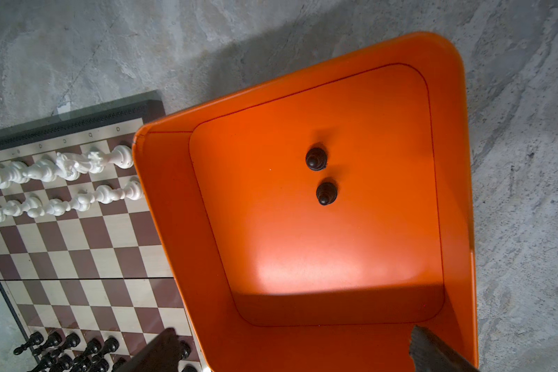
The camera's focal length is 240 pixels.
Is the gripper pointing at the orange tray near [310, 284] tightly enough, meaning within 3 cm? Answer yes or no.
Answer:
no
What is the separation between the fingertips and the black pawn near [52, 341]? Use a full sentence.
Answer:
The gap between the jaw tips and the black pawn near [52, 341] is about 36.6 cm.
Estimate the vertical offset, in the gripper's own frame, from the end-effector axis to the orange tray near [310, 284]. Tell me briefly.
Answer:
You'd move 6.1 cm down.
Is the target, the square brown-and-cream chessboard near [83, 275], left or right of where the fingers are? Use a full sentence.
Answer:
To line up with the square brown-and-cream chessboard, the gripper must shift left.
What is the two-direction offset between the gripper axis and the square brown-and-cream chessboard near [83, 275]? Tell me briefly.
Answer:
It's 22.3 cm to the left and 8.7 cm down.
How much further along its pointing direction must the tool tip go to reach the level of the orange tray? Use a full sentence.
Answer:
Counting only the direction the gripper points, the orange tray is ahead of the jaw tips by 9.3 cm.
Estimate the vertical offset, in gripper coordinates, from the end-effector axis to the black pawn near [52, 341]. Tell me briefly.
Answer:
The gripper should go 17.8 cm down.
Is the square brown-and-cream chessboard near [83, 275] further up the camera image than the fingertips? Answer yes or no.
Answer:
Yes.
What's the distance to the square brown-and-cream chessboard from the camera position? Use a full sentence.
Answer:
The photo places the square brown-and-cream chessboard at a depth of 25.1 cm.
